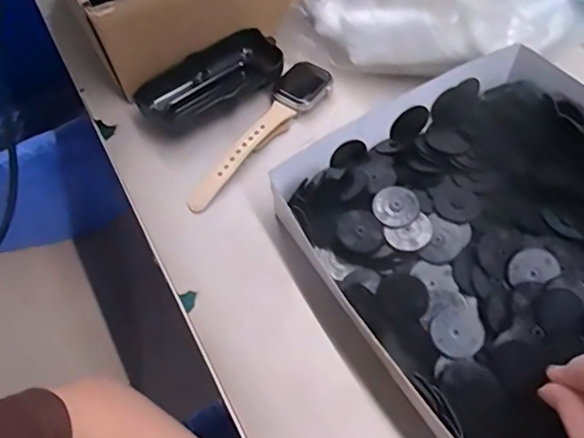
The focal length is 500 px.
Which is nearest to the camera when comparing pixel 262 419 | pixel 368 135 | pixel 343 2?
pixel 262 419

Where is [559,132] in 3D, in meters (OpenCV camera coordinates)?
(0.174, -0.056, 0.327)

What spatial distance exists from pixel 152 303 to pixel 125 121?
1.535 ft

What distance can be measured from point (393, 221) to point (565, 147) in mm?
128

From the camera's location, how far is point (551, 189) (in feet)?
0.995

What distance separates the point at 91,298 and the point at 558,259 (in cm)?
66.8

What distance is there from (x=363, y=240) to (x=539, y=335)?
0.103 meters

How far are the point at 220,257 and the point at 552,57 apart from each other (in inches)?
11.57

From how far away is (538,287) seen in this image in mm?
270

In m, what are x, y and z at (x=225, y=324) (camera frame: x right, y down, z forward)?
(-0.040, 0.063, 0.300)

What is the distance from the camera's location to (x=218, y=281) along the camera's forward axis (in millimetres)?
314

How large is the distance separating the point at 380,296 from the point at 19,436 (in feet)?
0.673

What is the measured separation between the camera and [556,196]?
0.300 m

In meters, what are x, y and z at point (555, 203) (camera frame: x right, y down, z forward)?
(0.155, -0.009, 0.296)

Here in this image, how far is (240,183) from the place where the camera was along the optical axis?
34.6 centimetres

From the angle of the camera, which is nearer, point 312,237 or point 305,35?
point 312,237

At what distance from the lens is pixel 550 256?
0.275 m

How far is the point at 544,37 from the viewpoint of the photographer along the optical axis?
1.183 feet

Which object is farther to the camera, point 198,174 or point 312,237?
point 198,174

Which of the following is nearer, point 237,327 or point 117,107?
point 237,327

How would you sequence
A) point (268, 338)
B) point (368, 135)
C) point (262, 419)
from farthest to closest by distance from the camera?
point (368, 135), point (268, 338), point (262, 419)

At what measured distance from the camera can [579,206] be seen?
0.970 ft

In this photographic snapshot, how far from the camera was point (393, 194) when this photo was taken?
0.301m
